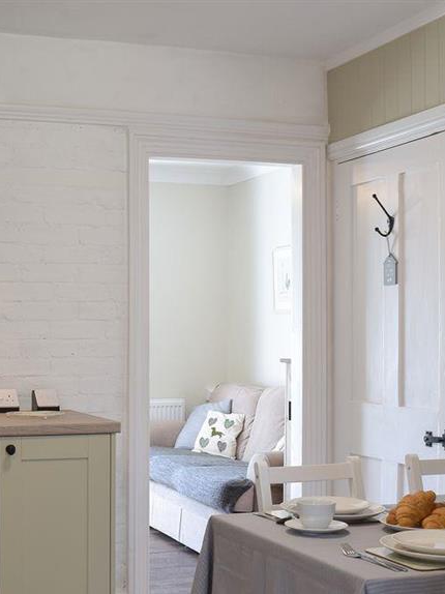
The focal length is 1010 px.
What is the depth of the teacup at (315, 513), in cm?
239.6
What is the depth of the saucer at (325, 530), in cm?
242.0
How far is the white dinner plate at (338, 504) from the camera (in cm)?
263.4
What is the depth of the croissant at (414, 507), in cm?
247.9
